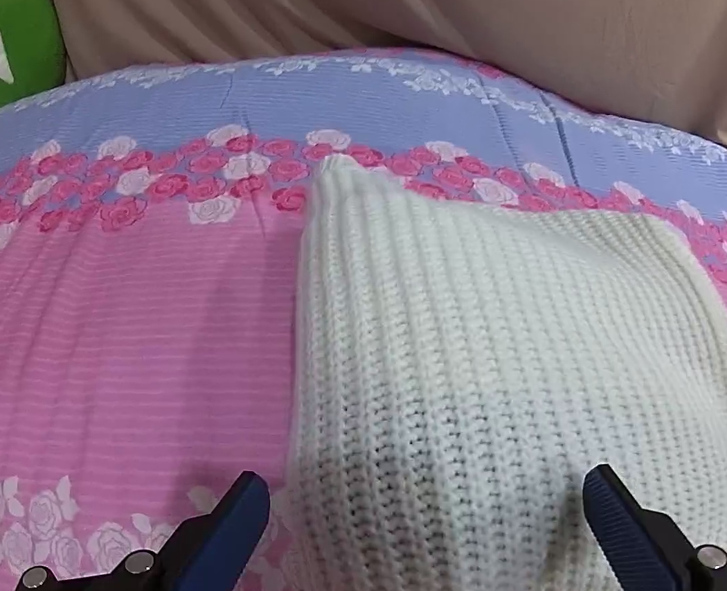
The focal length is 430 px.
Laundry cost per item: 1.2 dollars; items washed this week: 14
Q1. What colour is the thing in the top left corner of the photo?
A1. It is green, with a bit of white on it.

Q2. Let me know the depth of point [712, 510]. No need to be exact.
A2. 4 in.

Q3. If I'm looking through this camera, how far away is point [653, 491]? No need to be exact.
A3. Looks like 4 in.

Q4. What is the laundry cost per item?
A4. 1.2 dollars

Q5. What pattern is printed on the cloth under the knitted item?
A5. Roses and other flowers

Q6. Where along the depth axis is the pink rose-print bed cover located at [77, 352], counting from the camera? No need to be exact.
A6. Approximately 7 in.

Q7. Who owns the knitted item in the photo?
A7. I can't tell from the photo who owns it.

Q8. From the camera, how far is the white ribbed knit garment located at [480, 352]? No need to be exact.
A8. About 5 in from the camera.

